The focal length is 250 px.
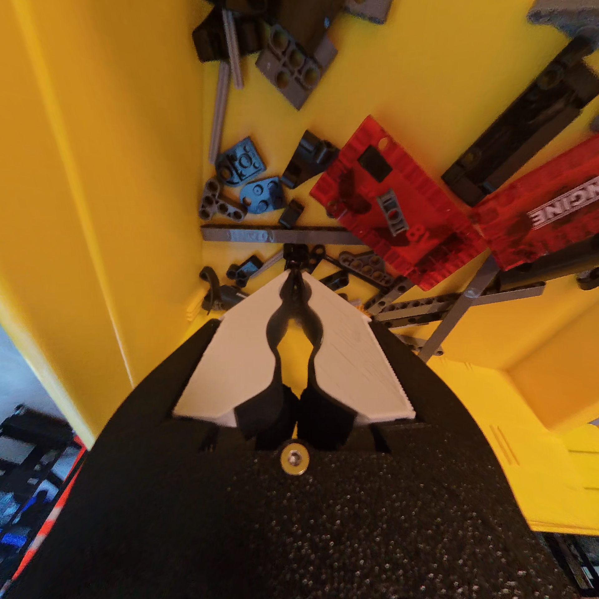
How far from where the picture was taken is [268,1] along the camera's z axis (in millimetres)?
87

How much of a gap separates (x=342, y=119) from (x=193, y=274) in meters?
0.116

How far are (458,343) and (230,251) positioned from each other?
185 millimetres

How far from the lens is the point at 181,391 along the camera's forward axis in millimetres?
70

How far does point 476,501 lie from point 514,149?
135mm

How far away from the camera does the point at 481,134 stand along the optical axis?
11.4 cm

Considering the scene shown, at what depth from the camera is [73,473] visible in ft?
5.118

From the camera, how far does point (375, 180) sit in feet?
0.379

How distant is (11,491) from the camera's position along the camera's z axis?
1418 mm

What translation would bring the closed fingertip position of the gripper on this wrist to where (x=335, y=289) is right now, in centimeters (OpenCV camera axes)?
(2.3, 0.8, 0.8)

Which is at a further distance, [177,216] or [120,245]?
[177,216]

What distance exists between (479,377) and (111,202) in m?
0.261

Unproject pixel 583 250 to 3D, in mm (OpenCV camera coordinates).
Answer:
(151, -26, 134)

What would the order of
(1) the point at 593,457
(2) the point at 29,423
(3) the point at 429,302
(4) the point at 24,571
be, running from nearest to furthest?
(4) the point at 24,571
(3) the point at 429,302
(1) the point at 593,457
(2) the point at 29,423

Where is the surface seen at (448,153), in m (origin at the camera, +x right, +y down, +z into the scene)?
(0.071, -0.069, 0.119)

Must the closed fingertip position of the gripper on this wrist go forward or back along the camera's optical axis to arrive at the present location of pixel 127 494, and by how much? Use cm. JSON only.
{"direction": "back", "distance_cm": 10.3}

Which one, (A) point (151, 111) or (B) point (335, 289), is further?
(B) point (335, 289)

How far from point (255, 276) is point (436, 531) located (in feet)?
0.471

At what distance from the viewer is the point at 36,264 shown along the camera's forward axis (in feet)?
0.203

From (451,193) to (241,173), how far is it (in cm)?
10.8

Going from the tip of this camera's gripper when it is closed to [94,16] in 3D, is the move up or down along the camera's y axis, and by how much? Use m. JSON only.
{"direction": "up", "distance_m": 0.051}

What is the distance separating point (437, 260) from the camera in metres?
0.139

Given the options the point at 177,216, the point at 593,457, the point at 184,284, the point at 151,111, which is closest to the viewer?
the point at 151,111

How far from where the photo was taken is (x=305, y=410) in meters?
0.124

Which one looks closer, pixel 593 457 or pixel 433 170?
pixel 433 170

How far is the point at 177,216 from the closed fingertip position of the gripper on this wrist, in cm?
7.1

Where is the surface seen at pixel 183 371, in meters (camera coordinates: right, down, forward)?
(-0.035, 0.022, 0.076)
